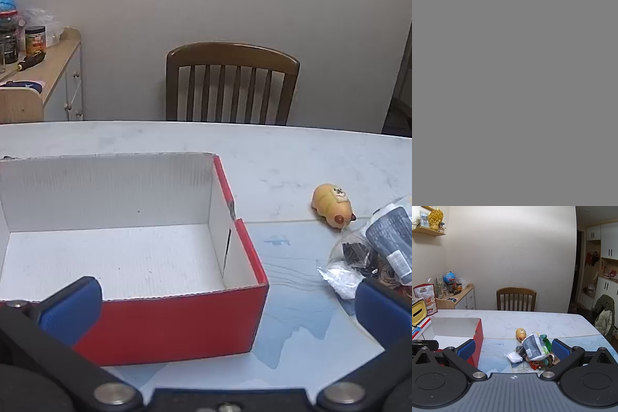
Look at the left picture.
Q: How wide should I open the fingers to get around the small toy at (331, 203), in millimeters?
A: 50mm
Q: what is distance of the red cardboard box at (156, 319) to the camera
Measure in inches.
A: 11.8in
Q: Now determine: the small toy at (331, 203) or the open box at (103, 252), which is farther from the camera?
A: The small toy
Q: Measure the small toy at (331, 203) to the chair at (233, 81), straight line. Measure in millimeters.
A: 895mm
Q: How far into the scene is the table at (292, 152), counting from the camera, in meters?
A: 0.723m
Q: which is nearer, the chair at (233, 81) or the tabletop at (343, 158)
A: The tabletop
